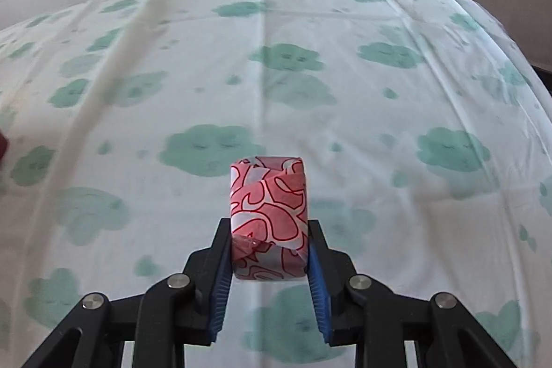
need width of the pink-and-red wrapped snack block
A rough figure will do.
=> 0.03 m
Which of these is closer to the viewer: the cloud-print desk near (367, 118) or the pink-and-red wrapped snack block?
=> the pink-and-red wrapped snack block
Measure the cloud-print desk to the pink-and-red wrapped snack block near (268, 218), straight line. A rough figure will do.
=> 0.14 m
